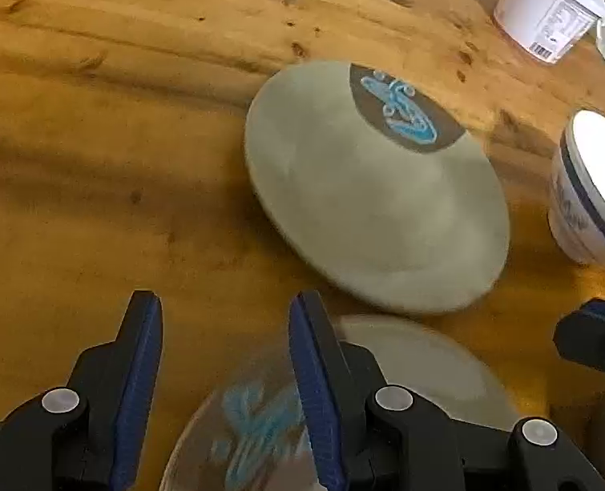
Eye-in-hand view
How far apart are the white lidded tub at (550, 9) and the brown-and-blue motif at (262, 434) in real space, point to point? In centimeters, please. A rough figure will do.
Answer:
45 centimeters.
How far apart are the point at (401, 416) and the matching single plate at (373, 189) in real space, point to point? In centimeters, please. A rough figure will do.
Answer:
17 centimeters.
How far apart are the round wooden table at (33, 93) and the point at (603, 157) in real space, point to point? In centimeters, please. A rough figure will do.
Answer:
35 centimeters.
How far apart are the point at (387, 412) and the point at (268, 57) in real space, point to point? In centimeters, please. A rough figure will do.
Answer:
24 centimeters.
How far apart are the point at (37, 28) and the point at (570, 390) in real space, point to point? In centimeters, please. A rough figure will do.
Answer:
36 centimeters.
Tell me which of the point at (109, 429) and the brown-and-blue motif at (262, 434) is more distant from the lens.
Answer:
The brown-and-blue motif at (262, 434).
